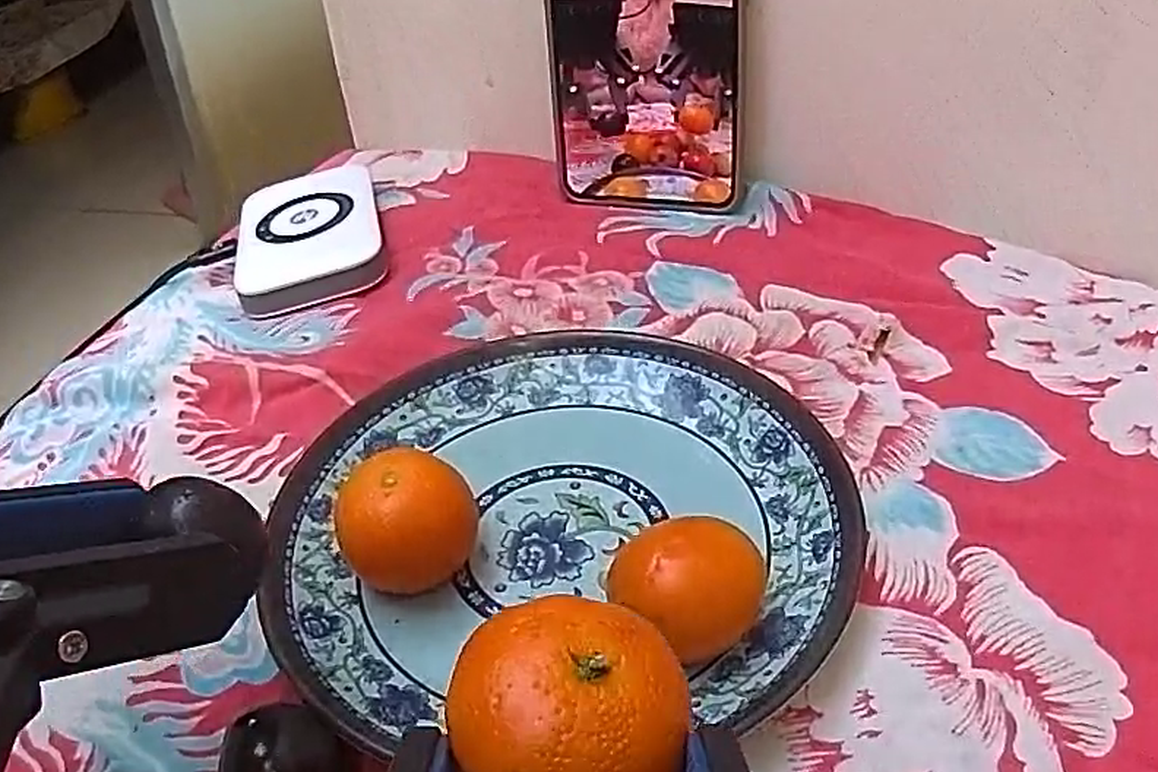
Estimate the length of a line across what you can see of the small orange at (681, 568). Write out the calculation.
Real size ≈ 3.0 cm
Edge pixels: (639, 533), (749, 627)
Size in pixels = √((749 - 639)² + (627 - 533)²) = 145 px
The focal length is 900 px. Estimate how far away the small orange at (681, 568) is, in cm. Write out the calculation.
Distance from the camera = focal length × real size / size in pixels = 900 × 3.0 / 145 = 18.6 cm
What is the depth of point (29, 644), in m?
0.10
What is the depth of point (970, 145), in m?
0.29
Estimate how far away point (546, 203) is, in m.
0.36
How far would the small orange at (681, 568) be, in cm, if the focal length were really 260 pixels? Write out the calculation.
Distance from the camera = focal length × real size / size in pixels = 260 × 3.0 / 145 = 5.4 cm
